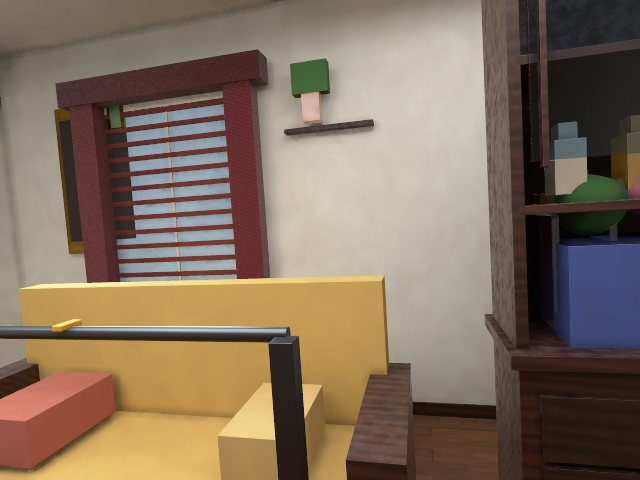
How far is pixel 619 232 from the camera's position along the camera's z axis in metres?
1.58

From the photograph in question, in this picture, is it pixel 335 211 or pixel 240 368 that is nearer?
pixel 240 368

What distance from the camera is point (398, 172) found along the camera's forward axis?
2.64 metres

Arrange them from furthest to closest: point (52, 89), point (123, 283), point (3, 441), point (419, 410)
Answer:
point (52, 89) → point (419, 410) → point (123, 283) → point (3, 441)

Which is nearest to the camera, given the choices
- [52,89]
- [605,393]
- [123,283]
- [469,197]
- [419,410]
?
[605,393]

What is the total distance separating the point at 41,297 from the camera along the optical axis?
1984 millimetres

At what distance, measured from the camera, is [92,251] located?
9.976 feet

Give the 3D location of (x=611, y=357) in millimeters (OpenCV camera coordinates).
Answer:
(897, 362, 1242)

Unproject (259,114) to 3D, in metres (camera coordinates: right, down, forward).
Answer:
(-0.424, -0.880, 2.830)

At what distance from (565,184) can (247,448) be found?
137.6cm

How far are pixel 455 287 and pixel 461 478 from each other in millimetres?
1076

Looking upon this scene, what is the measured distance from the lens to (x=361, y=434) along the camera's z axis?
119.3 cm

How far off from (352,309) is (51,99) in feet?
10.21

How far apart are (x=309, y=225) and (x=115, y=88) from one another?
168.9 cm

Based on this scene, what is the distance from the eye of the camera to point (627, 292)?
1.29m

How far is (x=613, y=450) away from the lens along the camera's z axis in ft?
4.18

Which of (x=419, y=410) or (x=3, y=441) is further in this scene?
(x=419, y=410)

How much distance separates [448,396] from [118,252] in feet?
8.65

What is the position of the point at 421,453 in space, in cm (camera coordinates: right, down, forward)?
(57.9, 121.7, 230.0)

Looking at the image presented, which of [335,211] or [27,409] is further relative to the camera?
[335,211]

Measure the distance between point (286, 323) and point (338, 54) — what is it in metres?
1.87

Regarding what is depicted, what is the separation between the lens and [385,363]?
1.61 metres

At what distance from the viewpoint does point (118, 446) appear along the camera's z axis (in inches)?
63.68
